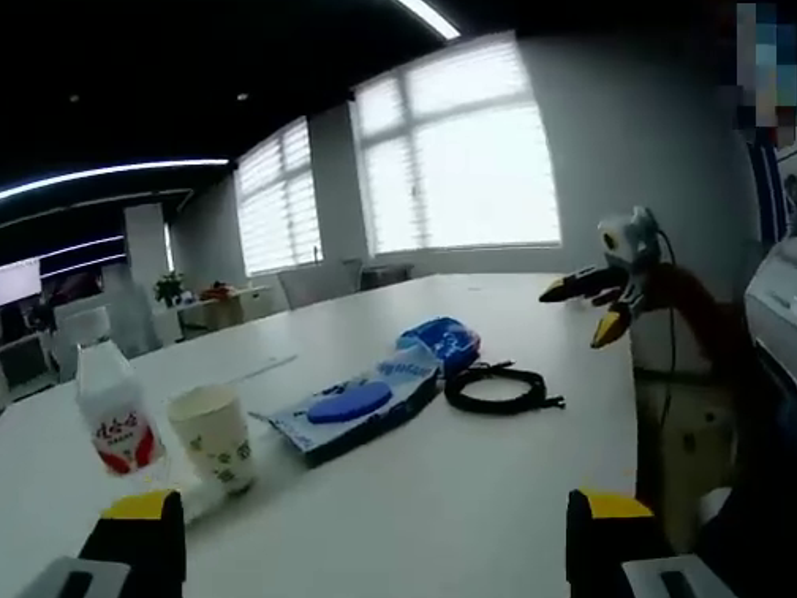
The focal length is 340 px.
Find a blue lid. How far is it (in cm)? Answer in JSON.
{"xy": [366, 397], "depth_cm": 38.0}
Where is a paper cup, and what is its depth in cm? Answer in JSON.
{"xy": [207, 420], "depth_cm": 22.1}
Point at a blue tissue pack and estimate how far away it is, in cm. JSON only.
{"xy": [320, 427], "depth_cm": 33.2}
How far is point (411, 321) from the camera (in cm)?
82.7
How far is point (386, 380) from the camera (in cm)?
44.1
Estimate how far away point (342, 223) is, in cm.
319.2
